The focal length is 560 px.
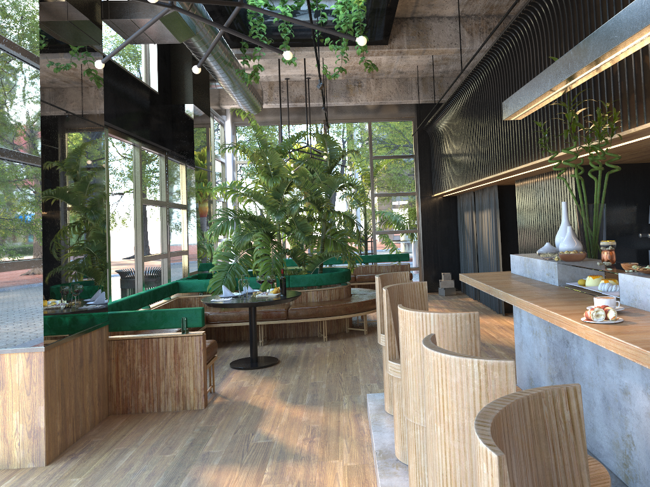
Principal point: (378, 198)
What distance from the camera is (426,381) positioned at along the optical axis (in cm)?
171

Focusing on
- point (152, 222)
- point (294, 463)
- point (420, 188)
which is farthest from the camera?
point (420, 188)

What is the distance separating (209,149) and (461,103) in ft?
13.1

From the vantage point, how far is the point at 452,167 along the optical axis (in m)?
9.84

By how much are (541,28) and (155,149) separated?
16.3ft

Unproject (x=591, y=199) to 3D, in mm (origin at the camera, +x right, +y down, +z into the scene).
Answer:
(2257, 10, 5966)

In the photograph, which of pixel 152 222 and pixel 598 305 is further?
pixel 152 222

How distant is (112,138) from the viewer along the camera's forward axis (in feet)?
20.0

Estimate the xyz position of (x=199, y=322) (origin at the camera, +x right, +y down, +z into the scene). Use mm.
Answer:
(-1527, 1059, 4809)

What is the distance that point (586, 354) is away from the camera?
10.6ft

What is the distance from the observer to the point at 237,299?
238 inches

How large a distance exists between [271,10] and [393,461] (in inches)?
244

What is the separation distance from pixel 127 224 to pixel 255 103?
11.7 feet

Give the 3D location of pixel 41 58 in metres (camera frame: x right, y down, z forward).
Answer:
(-2.30, -0.96, 3.85)

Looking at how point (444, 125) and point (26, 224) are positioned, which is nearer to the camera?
point (26, 224)

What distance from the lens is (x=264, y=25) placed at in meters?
7.14

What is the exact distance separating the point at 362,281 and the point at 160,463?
7.85 metres

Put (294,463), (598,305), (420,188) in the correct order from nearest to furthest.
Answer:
(598,305)
(294,463)
(420,188)

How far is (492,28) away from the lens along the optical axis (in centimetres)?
816

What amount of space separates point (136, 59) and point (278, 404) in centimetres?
442

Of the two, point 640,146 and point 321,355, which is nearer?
point 640,146

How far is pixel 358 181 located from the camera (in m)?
12.2

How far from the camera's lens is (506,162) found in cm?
671
